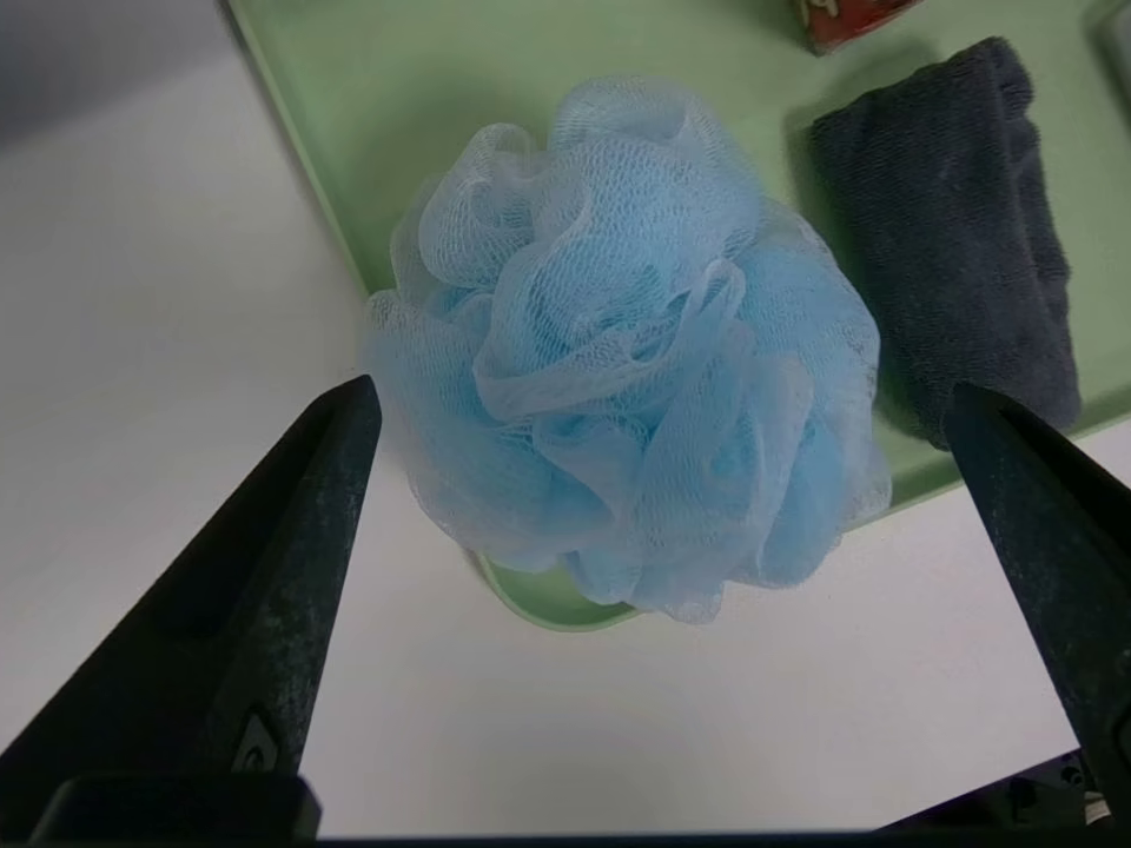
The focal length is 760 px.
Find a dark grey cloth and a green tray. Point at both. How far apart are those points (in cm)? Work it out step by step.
Dark grey cloth: at (924, 151), depth ≈ 22.5 cm
Green tray: at (390, 72), depth ≈ 24.4 cm
Gap across the image ≈ 16.8 cm
Depth gap = 24.4 - 22.5 = 1.9 cm
Total distance = sqrt(gap across the image^2 + depth gap^2) = sqrt(16.8^2 + 1.9^2) = 16.9 cm
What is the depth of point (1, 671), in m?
0.27
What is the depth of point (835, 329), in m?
0.15
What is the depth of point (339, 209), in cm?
25.0
